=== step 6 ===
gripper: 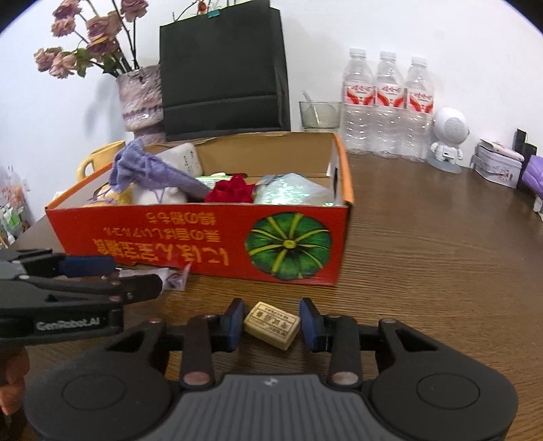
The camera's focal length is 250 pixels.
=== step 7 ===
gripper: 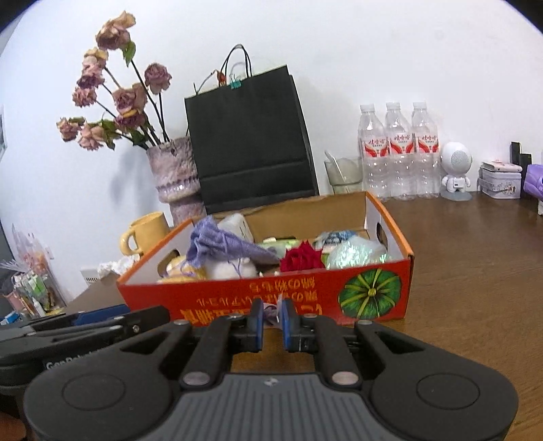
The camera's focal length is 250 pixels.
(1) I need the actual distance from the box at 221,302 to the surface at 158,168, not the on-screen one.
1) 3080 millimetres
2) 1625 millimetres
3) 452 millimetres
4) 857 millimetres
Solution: 3
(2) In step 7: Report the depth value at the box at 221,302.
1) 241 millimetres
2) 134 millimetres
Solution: 1
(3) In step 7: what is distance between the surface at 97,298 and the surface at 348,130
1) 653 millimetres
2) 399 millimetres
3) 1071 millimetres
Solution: 1
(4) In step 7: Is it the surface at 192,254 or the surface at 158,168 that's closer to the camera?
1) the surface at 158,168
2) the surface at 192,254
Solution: 2
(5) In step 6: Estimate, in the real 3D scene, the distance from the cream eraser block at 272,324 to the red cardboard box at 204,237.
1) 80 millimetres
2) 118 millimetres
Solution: 1
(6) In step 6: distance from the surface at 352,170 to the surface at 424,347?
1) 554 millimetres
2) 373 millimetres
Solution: 2
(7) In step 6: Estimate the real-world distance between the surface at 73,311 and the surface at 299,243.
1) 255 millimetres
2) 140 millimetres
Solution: 2
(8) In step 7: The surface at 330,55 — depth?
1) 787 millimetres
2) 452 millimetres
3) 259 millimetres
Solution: 2
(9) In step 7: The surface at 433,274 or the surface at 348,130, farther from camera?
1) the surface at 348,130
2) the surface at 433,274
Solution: 1
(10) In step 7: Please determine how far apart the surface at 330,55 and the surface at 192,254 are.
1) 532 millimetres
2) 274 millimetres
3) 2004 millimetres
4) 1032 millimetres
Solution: 1
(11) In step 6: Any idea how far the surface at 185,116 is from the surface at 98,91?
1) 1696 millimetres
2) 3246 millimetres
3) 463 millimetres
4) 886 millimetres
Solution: 3
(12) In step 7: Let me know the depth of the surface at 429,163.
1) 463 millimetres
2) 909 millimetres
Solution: 1
